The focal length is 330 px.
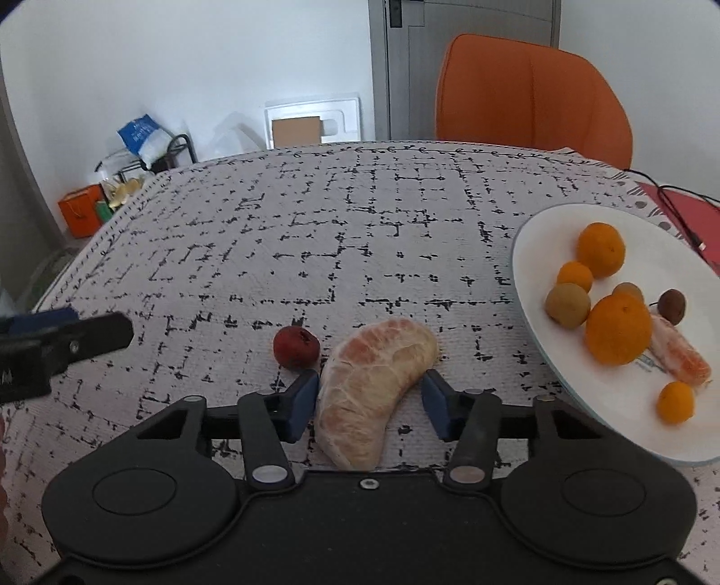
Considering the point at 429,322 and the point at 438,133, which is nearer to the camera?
the point at 429,322

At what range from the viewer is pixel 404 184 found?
0.308m

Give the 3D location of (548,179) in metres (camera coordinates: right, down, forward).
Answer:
(0.192, -0.126, 0.308)

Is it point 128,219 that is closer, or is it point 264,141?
point 128,219

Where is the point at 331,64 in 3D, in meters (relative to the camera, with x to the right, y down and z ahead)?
(-0.177, -1.070, 1.268)

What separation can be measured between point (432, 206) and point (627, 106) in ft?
3.655

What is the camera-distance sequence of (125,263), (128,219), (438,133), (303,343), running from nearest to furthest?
(303,343) < (125,263) < (128,219) < (438,133)

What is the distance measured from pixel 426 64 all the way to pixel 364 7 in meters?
0.393

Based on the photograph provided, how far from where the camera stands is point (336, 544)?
4.0 cm

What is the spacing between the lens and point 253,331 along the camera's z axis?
0.641 ft

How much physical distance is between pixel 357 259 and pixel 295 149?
0.830 ft

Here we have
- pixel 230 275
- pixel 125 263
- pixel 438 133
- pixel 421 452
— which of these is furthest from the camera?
pixel 438 133

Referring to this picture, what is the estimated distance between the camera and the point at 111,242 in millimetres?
290

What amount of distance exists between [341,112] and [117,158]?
51.13 inches

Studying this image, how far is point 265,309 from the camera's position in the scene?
207mm

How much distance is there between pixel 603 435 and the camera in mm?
63

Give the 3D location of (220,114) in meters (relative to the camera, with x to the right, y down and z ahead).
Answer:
(-0.774, -0.944, 1.428)

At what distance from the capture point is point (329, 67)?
1.280 m

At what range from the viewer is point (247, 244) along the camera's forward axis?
255 millimetres

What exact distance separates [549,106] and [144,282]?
0.768 meters

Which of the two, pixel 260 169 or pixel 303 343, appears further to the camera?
pixel 260 169

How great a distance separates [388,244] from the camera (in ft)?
0.795

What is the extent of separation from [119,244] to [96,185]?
1.971m
